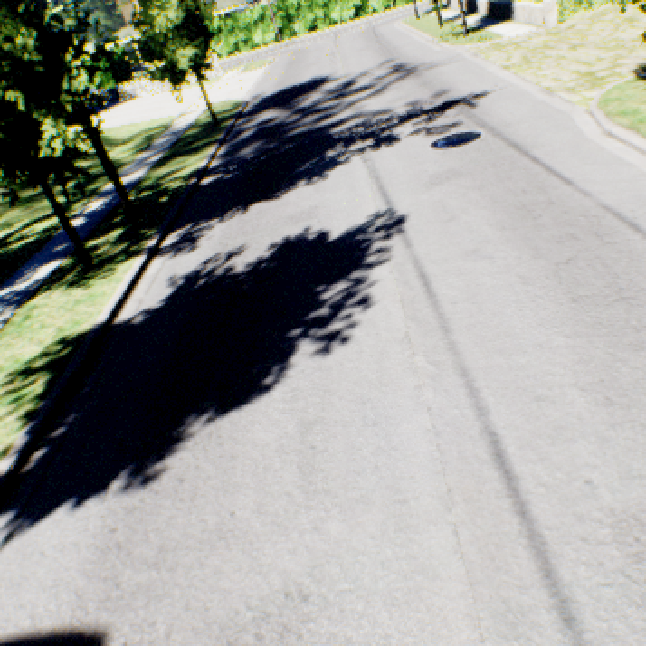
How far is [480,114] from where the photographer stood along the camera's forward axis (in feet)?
43.2

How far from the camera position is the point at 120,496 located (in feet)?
18.8

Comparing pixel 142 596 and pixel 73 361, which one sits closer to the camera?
pixel 142 596

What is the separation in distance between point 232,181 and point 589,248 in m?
9.86

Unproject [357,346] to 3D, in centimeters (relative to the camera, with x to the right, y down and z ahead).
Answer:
(42, 25, 656)

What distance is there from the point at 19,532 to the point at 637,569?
5266 mm

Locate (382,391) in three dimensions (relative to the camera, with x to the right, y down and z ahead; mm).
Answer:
(616, 668, 5740)

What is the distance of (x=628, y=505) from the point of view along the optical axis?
384cm

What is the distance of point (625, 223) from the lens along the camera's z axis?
701cm

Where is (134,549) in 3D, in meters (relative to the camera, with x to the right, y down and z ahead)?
(-1.52, 1.86, 5.09)

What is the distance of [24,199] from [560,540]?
779 inches

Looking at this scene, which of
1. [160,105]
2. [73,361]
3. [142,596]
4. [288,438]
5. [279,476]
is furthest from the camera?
[160,105]

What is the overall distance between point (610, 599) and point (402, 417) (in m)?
2.32

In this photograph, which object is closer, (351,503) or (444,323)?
(351,503)

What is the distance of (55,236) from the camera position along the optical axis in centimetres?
1449

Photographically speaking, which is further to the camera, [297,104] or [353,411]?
[297,104]

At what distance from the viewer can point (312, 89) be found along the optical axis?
23777mm

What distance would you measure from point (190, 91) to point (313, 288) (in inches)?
1239

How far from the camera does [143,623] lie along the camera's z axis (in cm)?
444

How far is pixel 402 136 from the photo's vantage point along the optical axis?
13.5 meters

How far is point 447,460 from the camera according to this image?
4723 mm

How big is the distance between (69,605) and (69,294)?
6859 mm

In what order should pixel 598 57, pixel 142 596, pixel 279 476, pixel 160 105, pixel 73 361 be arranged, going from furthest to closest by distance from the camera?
pixel 160 105 > pixel 598 57 > pixel 73 361 > pixel 279 476 > pixel 142 596
